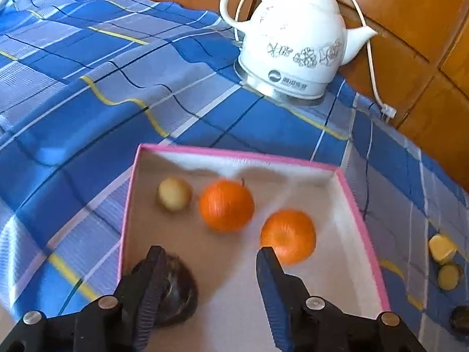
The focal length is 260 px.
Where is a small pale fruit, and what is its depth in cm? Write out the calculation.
Pixel: (175, 194)
Edge pixels: (157, 190), (191, 200)
Size in the image = sqrt((191 - 157)^2 + (200 - 190)^2) = 35 px
Actual size ≈ 2.5 cm
Depth = focal length * actual size / size in the image = 260 * 2.5 / 35 = 18.6 cm
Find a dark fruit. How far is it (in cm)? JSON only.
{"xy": [179, 296], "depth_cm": 13.7}
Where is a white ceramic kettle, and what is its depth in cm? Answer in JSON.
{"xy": [293, 37], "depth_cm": 28.3}
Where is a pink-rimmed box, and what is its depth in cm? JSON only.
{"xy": [332, 206], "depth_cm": 23.1}
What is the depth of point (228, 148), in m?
0.260
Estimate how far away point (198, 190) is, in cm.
21.3
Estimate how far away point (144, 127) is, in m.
0.242
